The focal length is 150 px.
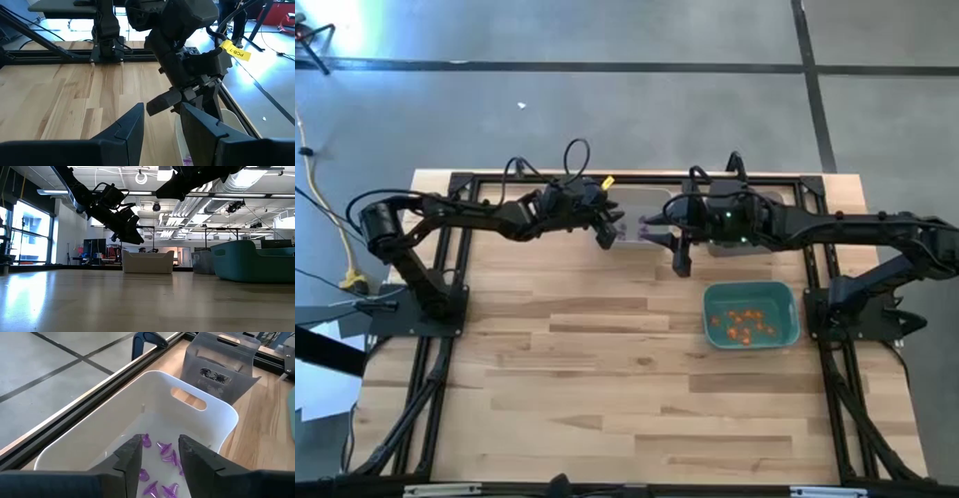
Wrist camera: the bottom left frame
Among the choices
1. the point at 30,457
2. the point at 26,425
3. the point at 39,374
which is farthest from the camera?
the point at 39,374

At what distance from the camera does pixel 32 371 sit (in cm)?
161.6

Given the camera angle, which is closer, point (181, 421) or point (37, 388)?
point (181, 421)

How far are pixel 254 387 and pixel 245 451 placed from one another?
0.208 m

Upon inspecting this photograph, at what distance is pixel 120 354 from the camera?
2027mm

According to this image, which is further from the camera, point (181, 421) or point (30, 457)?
point (181, 421)

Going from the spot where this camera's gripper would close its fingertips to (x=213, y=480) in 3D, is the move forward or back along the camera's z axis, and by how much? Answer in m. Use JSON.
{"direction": "back", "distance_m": 0.048}

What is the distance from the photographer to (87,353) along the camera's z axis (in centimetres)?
196.2

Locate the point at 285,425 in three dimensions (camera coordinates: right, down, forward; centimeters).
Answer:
(27.4, 1.9, 29.6)

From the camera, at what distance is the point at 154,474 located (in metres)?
0.200

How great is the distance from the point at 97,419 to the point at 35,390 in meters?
1.666

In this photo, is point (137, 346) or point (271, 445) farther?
point (137, 346)

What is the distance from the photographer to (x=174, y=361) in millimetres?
402

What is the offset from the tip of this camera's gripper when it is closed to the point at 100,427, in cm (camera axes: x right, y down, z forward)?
(-6.8, -0.5, 7.0)

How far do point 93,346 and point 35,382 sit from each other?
0.947 m

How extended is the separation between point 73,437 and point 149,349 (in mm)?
330

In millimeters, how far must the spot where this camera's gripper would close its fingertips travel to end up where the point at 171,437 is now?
135

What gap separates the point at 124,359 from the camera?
1.967 m

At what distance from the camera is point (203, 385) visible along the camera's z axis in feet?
0.989

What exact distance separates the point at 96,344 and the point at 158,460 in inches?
92.53

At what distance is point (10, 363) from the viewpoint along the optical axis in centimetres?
167.6

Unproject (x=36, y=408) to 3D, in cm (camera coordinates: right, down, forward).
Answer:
(-98.4, -7.0, 130.1)

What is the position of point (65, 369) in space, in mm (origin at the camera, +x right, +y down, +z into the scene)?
(-948, -540, 1696)

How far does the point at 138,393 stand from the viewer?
222 mm

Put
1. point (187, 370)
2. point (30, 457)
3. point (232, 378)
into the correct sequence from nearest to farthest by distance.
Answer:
point (30, 457) < point (232, 378) < point (187, 370)

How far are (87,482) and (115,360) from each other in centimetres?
206.4

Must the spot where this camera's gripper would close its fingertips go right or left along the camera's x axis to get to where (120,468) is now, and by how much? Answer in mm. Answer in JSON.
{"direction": "left", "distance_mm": 21}
